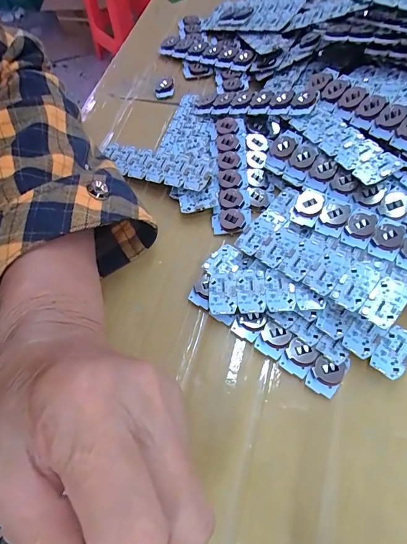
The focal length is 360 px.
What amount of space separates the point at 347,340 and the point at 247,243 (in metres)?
0.088

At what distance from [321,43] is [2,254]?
31.5 cm

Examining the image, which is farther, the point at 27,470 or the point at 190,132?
the point at 190,132

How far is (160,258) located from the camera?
0.859ft

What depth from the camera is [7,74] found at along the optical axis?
0.814ft

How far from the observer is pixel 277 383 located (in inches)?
8.50

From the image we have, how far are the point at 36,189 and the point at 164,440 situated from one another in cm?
16.1

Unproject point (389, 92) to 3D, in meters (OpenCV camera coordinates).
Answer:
(0.134, -0.129, 0.255)

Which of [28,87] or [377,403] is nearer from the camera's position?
[377,403]

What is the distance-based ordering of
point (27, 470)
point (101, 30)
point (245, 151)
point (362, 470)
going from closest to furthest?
point (27, 470) → point (362, 470) → point (245, 151) → point (101, 30)

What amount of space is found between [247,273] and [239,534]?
144mm

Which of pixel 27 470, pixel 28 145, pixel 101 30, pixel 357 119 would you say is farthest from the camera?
pixel 101 30

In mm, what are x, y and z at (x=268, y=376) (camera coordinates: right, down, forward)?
(40, 64, 218)

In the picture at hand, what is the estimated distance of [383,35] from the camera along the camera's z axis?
26.8 cm

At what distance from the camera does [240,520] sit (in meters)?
0.187

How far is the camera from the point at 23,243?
0.192m

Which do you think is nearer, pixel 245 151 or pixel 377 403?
pixel 377 403

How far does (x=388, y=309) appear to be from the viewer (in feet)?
0.643

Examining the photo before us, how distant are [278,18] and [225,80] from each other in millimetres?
84

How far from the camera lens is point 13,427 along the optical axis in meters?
0.130

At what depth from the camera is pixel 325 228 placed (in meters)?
0.239

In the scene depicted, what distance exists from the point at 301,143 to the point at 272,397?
7.15 inches

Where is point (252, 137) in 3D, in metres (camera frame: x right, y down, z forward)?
(0.041, -0.111, 0.294)
